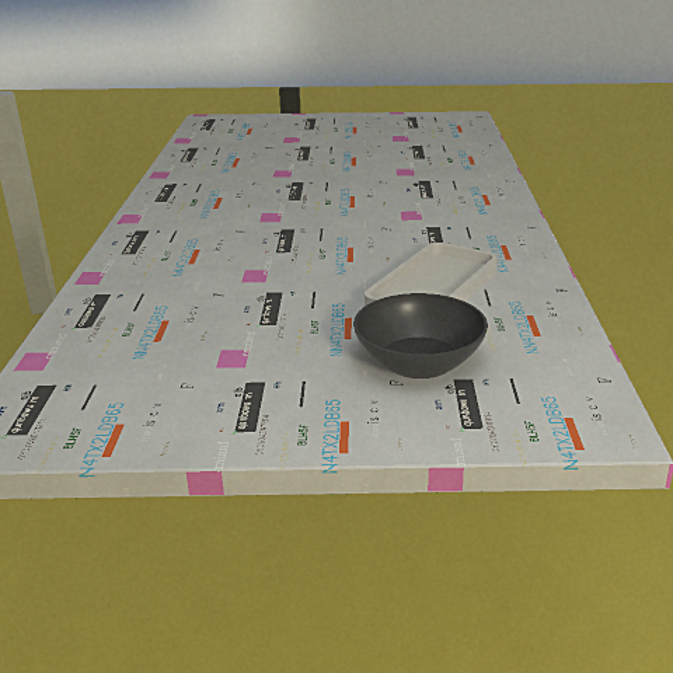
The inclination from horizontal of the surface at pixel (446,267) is 0 deg.
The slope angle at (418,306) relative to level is 63 deg.
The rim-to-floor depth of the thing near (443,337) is 3.8 cm.
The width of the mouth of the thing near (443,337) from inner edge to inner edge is 12.8 cm.
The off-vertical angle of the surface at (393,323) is 38 deg.
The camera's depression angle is 29 deg.
